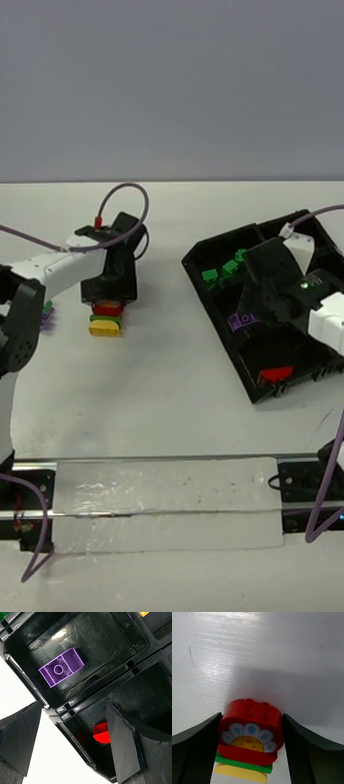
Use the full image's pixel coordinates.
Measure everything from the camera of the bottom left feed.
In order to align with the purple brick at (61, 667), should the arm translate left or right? Left
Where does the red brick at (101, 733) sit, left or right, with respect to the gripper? Right
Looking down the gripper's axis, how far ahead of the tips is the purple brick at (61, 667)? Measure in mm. 80 millimetres
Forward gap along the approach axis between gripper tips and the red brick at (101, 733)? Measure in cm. 2.1 centimetres
